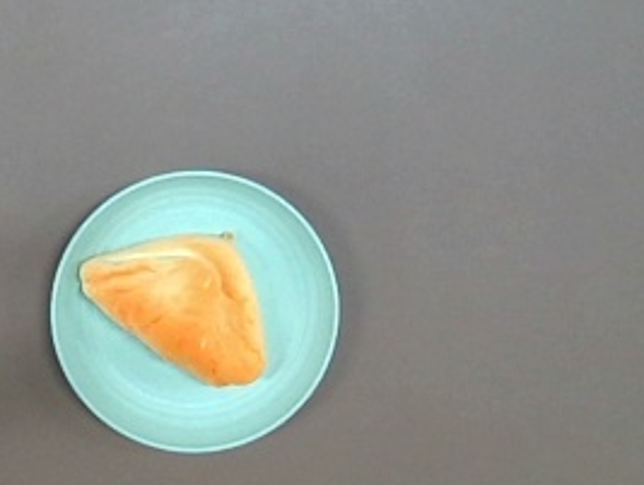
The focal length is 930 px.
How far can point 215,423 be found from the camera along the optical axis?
66.3 cm

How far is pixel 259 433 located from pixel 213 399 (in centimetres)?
4.0

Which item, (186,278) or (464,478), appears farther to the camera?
(464,478)

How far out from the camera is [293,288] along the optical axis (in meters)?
0.660

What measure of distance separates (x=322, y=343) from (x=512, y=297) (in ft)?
0.473

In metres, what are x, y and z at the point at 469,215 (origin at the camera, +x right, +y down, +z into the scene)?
(0.102, -0.020, 0.686)

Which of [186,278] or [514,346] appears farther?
[514,346]

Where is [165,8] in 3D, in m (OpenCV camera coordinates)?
(-0.107, -0.160, 0.622)

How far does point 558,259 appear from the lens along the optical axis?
0.704 meters

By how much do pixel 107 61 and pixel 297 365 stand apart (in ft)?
0.823

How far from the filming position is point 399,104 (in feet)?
2.179

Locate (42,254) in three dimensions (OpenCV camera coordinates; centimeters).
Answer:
(-19.6, 0.9, 63.2)

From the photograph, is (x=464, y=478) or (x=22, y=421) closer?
(x=22, y=421)

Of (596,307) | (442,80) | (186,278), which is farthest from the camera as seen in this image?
(596,307)

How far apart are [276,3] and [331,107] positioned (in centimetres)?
8.2

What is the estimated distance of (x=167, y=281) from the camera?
615 mm

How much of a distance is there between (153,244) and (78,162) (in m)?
0.077

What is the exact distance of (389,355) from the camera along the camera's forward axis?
27.24 inches

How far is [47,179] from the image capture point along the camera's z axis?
62.5cm

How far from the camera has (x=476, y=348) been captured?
70.4 cm

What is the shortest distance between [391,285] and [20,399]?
27.7 cm

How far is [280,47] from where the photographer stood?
25.26 inches

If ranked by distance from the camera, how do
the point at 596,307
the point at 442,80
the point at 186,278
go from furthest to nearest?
the point at 596,307
the point at 442,80
the point at 186,278
